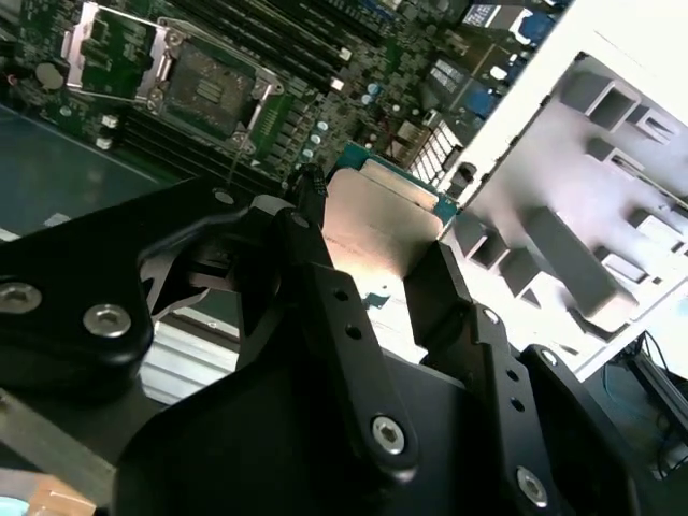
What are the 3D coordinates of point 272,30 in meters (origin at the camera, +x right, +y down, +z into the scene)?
(-0.052, -0.167, 0.315)

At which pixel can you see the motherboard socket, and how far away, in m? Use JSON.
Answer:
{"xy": [210, 81], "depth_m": 0.334}

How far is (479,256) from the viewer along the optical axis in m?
0.398

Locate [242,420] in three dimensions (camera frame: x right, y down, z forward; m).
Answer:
(-0.015, 0.025, 0.064)

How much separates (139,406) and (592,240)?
1.475 ft

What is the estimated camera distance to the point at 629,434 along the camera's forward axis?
6.029 feet

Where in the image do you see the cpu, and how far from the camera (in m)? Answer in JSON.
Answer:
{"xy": [378, 230], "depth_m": 0.152}

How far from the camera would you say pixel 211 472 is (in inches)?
2.17

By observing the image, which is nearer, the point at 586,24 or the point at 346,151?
the point at 346,151

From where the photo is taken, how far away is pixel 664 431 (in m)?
1.826

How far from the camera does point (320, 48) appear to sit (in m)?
0.320

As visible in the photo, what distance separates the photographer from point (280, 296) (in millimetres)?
96

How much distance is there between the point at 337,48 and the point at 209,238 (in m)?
0.266

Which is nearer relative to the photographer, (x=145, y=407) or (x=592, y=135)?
(x=145, y=407)

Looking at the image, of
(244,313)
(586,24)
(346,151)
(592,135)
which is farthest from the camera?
(592,135)

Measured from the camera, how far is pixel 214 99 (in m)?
0.341

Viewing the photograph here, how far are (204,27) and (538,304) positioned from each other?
0.379m

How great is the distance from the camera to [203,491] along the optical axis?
0.053m
